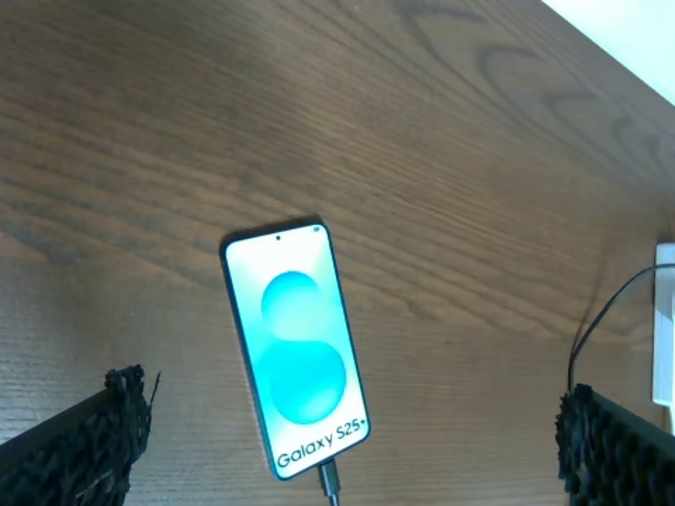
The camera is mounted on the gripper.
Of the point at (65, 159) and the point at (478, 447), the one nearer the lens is the point at (65, 159).
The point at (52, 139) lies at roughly 24.1 cm from the camera.
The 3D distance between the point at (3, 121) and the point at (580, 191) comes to 50.7 cm.
